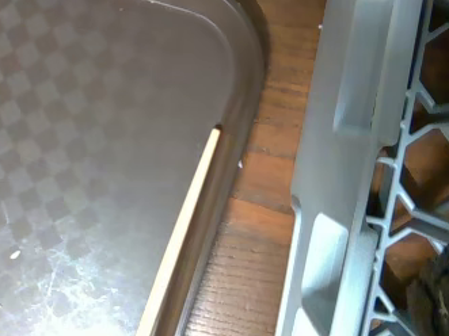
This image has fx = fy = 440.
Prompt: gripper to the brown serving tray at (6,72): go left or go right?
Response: left

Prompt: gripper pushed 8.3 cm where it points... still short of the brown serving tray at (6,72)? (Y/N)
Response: Y

